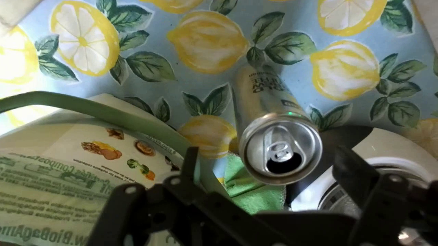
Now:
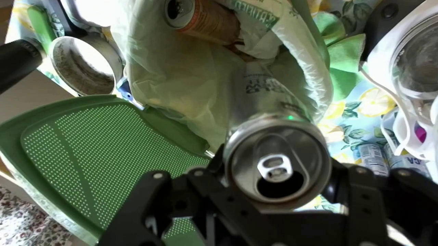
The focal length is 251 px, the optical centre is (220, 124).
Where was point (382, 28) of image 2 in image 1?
[304, 178]
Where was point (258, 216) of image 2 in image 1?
on the gripper
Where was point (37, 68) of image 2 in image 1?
out of view
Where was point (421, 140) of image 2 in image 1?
out of view
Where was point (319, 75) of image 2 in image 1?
out of view
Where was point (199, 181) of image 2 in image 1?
on the gripper
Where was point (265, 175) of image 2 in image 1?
moved
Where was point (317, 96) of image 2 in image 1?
out of view
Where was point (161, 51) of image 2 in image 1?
out of view
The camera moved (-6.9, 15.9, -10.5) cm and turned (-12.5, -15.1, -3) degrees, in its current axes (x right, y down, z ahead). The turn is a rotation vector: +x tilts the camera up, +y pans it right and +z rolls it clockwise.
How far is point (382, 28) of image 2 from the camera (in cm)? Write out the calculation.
Same point in image 1: (304, 178)
Lens distortion: small
Without the rotation = (304, 178) rotated by (12.5, 15.1, 3) degrees = (381, 132)
Shift in y = 132 - 28 = 104 px
Pixels from centre = 132 - 124 = 8 px
Depth = (focal length · move down - pixels from centre · move ahead) / shift = (251 · 15.9 - 8 · (-10.5)) / 104 = (3990.9 - (-84)) / 104 = 4074.9 / 104 = 39.2 cm
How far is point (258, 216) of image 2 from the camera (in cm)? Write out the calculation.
Same point in image 1: it moves with the camera, so can't triangulate
Depth by eye ≈ 8.4 cm
